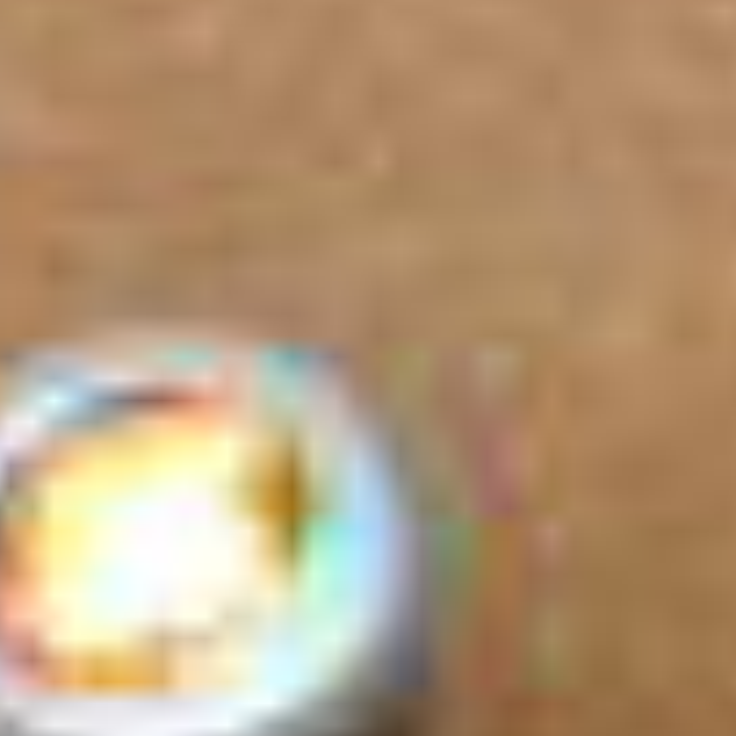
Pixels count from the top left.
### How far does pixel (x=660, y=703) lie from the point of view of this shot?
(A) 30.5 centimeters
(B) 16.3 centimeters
A

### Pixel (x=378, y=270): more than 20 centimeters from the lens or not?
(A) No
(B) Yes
B

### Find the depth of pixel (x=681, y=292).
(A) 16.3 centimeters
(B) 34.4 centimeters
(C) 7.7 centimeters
B

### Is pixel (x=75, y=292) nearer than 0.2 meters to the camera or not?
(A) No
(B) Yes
A

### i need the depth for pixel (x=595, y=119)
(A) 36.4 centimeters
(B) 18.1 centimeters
A

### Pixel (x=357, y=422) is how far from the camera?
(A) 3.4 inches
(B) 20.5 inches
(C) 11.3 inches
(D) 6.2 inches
C

